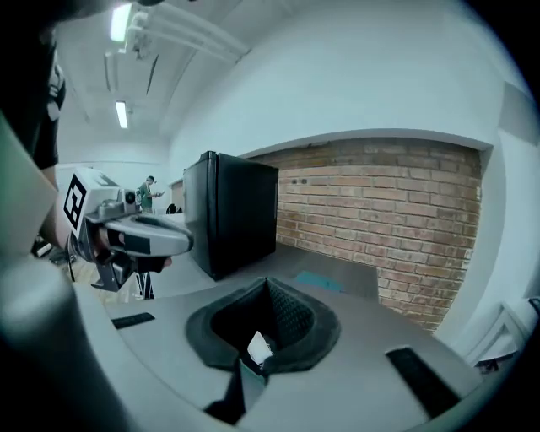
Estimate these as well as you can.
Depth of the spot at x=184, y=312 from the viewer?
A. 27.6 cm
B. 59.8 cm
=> A
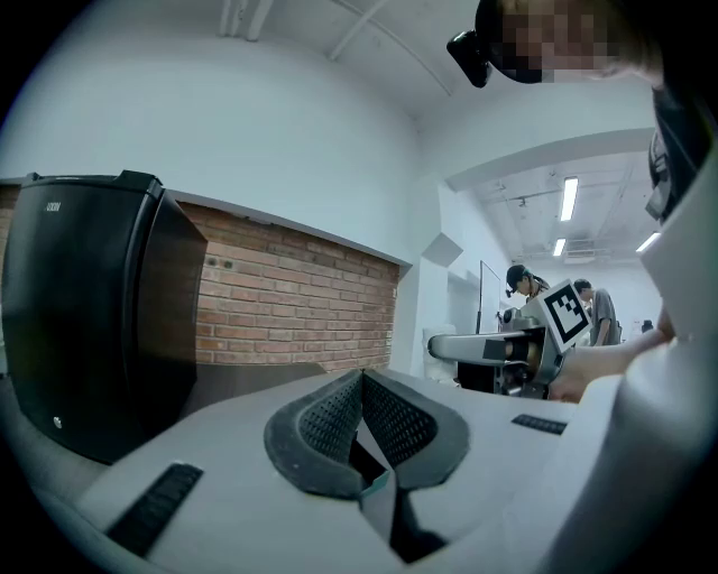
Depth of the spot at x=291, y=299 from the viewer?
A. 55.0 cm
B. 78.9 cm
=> B
